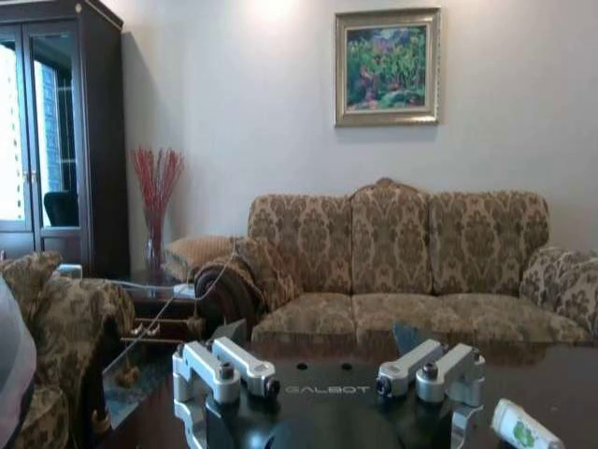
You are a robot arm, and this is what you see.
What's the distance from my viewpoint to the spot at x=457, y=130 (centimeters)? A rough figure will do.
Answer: 237cm
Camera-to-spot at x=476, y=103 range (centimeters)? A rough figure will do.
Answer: 234cm
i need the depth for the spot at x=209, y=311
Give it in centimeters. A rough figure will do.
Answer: 166cm
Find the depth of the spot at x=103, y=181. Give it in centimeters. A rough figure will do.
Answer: 239cm
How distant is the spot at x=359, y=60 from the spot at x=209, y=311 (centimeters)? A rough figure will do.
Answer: 182cm
